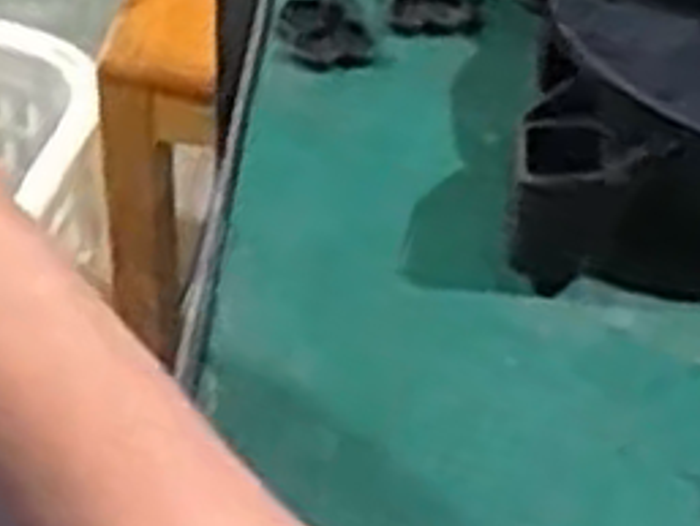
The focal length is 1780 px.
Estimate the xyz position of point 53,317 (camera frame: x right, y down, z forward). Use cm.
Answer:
(-4.8, 0.9, 29.1)

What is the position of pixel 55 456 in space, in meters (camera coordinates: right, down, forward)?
(-0.045, 0.030, 0.278)

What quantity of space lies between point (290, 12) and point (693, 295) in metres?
0.148

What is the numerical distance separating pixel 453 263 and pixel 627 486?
0.077 meters

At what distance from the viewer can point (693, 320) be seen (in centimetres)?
46.9

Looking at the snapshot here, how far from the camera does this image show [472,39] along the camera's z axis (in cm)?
51.9

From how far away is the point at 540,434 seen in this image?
17.35 inches

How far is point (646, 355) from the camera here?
0.460 metres

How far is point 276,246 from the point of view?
0.474m

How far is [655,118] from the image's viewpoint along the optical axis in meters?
0.455

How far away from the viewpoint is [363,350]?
1.490ft

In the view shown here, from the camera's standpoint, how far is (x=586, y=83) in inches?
18.34

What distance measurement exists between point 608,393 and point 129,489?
0.201 m

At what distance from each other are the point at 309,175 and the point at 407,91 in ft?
0.141

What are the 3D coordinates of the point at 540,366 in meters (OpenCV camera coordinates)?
(0.048, 0.026, 0.455)

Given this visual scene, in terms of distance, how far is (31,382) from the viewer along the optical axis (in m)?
0.284
